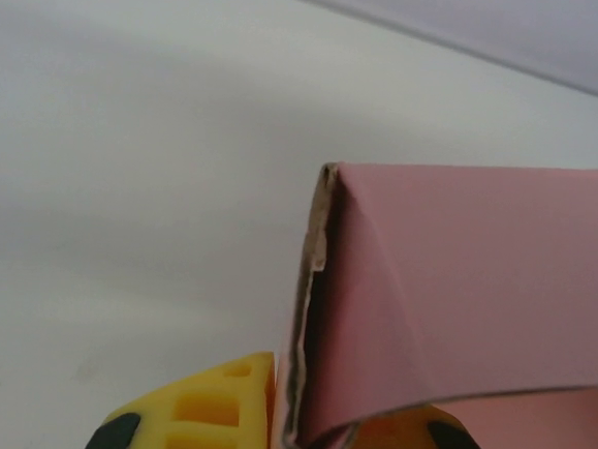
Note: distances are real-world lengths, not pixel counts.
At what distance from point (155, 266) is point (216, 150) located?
0.102 m

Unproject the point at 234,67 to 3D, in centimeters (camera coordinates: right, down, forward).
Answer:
(-5.6, -13.6, 34.9)

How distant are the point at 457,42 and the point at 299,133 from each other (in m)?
0.254

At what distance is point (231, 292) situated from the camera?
0.266m

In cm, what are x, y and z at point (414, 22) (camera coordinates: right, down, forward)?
(12.9, -22.6, 45.7)

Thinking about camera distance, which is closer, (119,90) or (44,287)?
(44,287)

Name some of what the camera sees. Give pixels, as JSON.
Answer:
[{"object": "paper box", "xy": [464, 309]}]

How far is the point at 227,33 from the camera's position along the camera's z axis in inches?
14.31

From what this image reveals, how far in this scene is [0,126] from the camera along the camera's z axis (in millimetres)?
264

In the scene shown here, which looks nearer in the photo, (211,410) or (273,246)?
(211,410)

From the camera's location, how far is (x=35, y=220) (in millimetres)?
246

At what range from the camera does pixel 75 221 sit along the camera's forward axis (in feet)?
0.831

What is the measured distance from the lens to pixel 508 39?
51.1cm

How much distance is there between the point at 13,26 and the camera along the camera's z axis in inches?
11.79

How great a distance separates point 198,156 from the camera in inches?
11.85

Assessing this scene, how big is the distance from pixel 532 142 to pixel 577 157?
0.059 m

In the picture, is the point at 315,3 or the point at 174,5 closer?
the point at 174,5

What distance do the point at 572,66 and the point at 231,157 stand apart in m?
0.484
